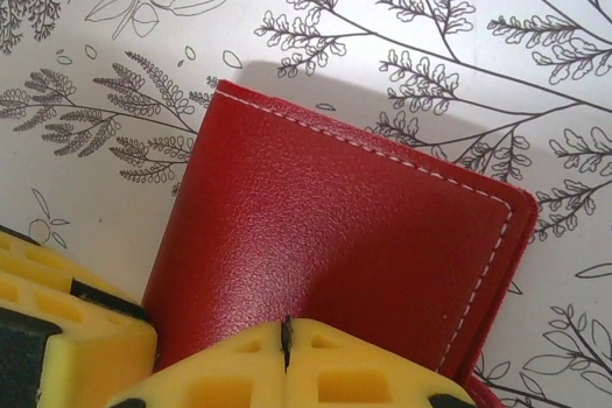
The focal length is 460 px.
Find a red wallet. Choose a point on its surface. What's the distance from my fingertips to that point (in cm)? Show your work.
Where the fingertips would meet: pixel (285, 344), depth: about 9.3 cm
Red wallet: pixel (308, 217), depth: about 9.7 cm
Ahead = object depth - fingertip depth = 9.7 - 9.3 = 0.4 cm
Right of the fingertips: about 0.5 cm
Down from the fingertips: about -2.6 cm
Straight-line distance = sqrt(ahead^2 + right^2 + down^2) = sqrt(0.4^2 + 0.5^2 + (-2.6)^2) = 2.7 cm
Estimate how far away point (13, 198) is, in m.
0.146
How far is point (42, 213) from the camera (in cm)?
14.2
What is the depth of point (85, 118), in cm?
13.8
